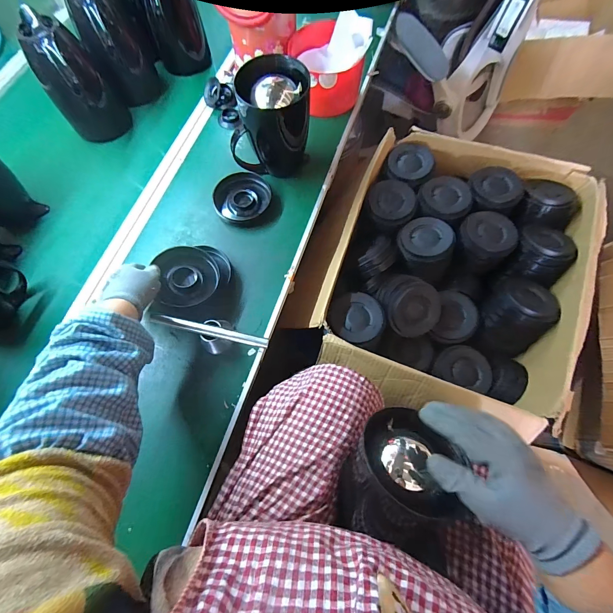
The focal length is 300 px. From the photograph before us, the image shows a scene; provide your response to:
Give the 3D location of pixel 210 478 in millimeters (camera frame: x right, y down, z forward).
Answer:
(-153, 273, 479)

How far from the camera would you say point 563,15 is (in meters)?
1.51

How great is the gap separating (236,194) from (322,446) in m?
0.51

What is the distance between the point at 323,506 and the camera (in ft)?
1.24

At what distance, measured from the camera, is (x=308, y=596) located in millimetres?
216

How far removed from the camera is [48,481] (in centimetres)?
23.9

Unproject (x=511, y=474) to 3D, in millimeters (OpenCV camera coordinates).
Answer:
(187, 153, 278)

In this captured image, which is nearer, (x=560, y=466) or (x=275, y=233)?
(x=275, y=233)

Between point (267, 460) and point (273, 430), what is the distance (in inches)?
1.54

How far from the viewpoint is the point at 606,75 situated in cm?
121.8

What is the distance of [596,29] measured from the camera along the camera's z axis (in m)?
1.44

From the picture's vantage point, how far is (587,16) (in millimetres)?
1445

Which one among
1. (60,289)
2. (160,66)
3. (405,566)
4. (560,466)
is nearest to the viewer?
(405,566)

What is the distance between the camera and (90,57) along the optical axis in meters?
0.63

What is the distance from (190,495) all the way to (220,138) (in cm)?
73.5

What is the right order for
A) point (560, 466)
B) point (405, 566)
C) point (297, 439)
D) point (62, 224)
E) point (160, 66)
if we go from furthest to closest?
1. point (560, 466)
2. point (160, 66)
3. point (62, 224)
4. point (297, 439)
5. point (405, 566)

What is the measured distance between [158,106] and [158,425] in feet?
2.47

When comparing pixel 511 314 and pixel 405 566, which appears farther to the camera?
pixel 511 314

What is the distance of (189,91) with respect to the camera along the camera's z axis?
796mm

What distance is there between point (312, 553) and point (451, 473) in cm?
14.9

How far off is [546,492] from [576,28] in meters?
2.27

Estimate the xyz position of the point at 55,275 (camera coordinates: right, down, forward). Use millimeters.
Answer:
(-492, -61, 589)

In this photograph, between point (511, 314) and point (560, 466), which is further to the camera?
point (560, 466)
